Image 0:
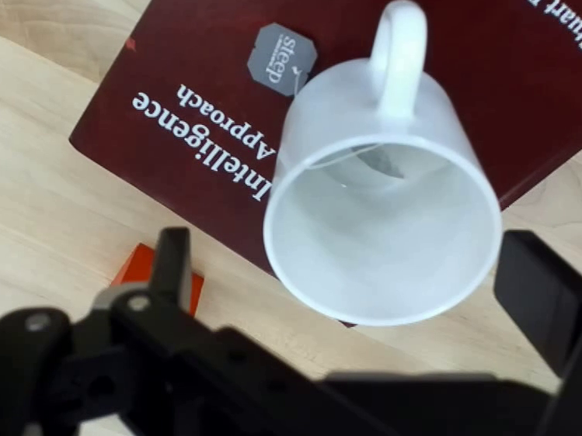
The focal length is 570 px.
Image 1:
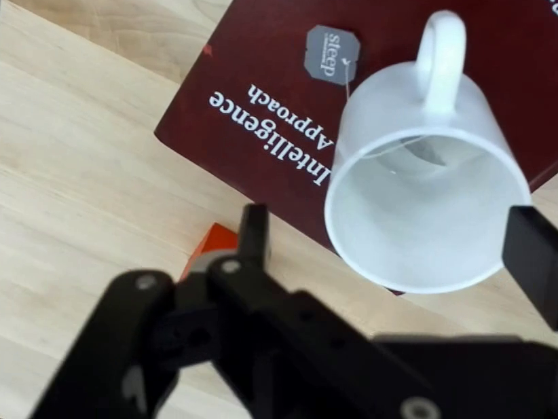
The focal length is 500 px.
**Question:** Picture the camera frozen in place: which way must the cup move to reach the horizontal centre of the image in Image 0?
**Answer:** Left.

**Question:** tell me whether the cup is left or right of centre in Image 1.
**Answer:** Right.

